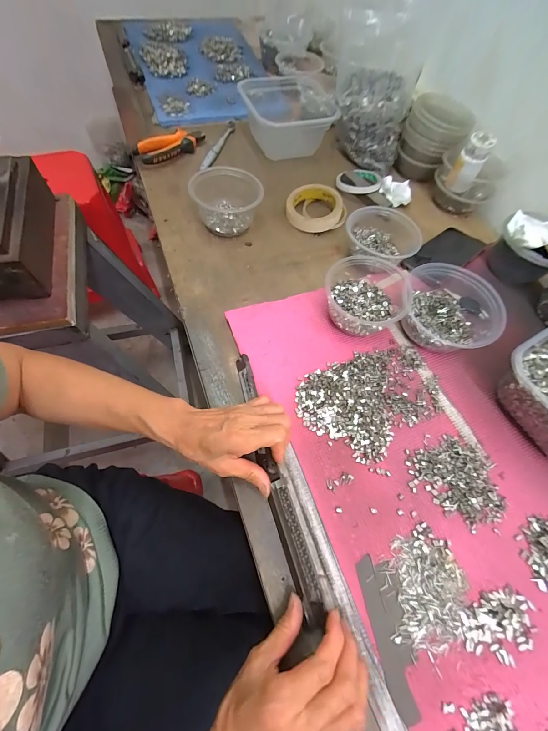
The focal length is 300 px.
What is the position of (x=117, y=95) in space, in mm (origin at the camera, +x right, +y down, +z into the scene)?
(-346, -595, 654)

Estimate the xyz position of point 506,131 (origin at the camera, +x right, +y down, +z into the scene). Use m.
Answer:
(0.453, -0.455, 0.577)

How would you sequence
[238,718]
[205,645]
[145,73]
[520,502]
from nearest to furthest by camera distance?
1. [238,718]
2. [520,502]
3. [205,645]
4. [145,73]

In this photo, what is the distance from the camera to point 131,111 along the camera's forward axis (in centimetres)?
64.8

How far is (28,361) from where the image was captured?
0.324 m

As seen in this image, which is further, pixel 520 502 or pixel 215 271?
pixel 215 271

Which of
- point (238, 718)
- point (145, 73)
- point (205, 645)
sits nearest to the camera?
point (238, 718)

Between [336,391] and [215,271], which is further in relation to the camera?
[215,271]

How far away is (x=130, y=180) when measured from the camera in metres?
1.349

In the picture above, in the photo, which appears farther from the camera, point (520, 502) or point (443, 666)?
point (520, 502)

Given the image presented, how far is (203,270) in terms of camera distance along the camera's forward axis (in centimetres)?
47.0

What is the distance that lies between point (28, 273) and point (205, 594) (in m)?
0.508

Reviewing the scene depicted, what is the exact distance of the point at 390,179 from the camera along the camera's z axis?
563 millimetres

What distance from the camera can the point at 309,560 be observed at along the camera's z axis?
287 millimetres

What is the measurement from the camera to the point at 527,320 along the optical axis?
0.496m

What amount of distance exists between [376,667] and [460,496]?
186 millimetres

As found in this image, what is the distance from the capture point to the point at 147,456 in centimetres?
97.0

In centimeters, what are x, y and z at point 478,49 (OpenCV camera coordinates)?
(37.3, -57.7, 54.3)

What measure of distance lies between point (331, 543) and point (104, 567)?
0.916ft

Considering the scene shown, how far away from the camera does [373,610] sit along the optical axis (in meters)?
0.290

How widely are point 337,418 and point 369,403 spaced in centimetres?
4.6

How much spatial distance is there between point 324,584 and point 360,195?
62.1 cm

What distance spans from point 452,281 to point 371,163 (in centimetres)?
33.7
